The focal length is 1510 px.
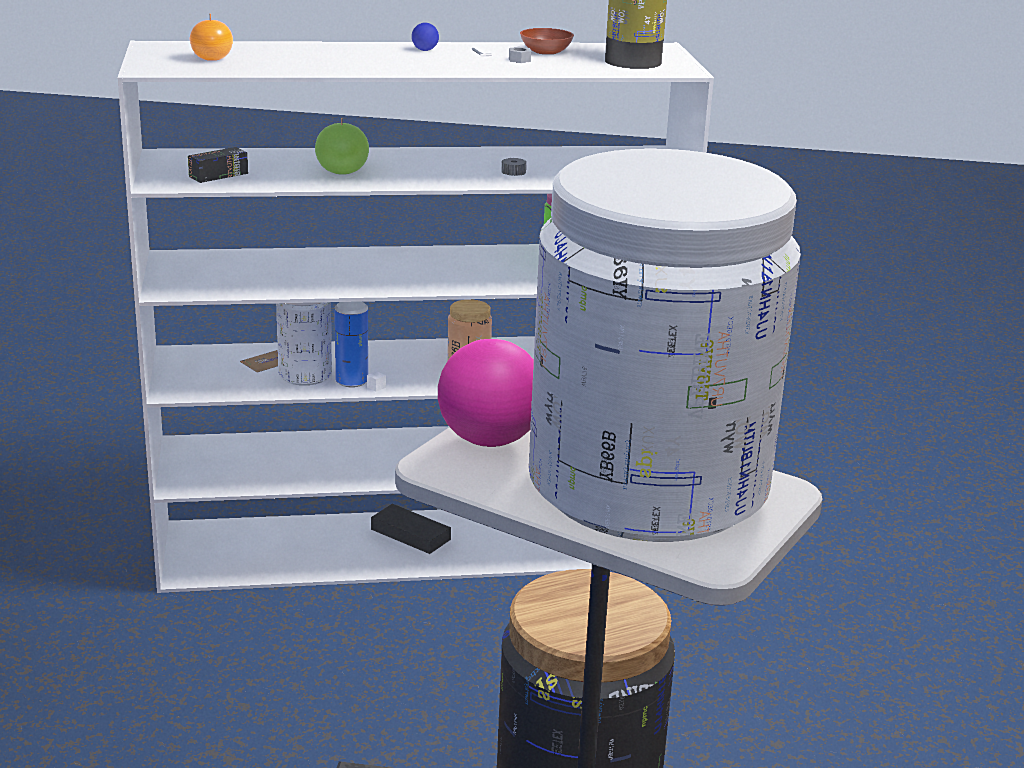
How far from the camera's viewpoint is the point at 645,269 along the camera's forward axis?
46.4 cm

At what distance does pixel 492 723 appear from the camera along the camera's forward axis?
2.238 meters

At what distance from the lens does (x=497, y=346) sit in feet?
1.799

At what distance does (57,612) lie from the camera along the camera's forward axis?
2451mm

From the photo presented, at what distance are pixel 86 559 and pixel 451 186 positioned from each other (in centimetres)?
92.5

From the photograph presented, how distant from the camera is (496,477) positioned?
54.2 cm

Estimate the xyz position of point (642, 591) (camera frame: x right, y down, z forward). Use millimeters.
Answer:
(64, 102, 747)

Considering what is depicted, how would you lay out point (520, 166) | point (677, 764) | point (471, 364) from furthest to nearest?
1. point (520, 166)
2. point (677, 764)
3. point (471, 364)

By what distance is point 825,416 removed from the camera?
319.6 cm

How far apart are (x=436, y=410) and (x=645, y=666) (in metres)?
2.456

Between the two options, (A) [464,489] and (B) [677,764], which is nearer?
(A) [464,489]

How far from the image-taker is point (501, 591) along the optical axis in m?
2.554

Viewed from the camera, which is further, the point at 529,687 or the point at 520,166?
the point at 520,166

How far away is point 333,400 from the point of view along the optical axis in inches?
94.67

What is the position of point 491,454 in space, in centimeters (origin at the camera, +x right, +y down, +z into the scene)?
(-0.8, 2.6, 55.8)

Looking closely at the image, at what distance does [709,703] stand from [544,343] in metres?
1.891

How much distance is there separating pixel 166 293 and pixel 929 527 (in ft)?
4.736
